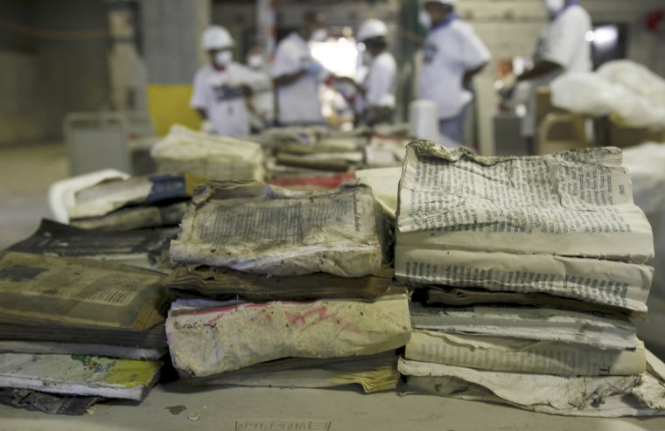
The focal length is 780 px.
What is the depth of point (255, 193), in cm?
276.7
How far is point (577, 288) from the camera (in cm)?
255.8
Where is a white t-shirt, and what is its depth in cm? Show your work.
Location: (562, 53)
Endpoints: (521, 132), (583, 8)
Span in pixels = √((583 − 521)² + (132 − 8)²) = 139 px
True span ≈ 88.1 cm
Depth = focal length × true span ÷ span in pixels = 780 × 88.1 ÷ 139 = 494.4 cm
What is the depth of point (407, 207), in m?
2.591
